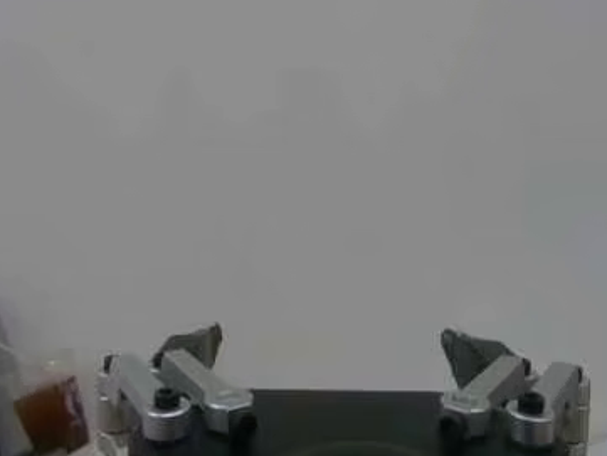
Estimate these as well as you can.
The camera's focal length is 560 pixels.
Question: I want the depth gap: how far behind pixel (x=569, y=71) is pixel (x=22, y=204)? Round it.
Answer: approx. 15 cm

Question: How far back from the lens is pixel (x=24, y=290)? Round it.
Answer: approx. 81 cm

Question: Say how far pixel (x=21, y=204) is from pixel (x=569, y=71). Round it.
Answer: approx. 76 cm

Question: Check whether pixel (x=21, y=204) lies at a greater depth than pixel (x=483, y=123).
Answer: yes

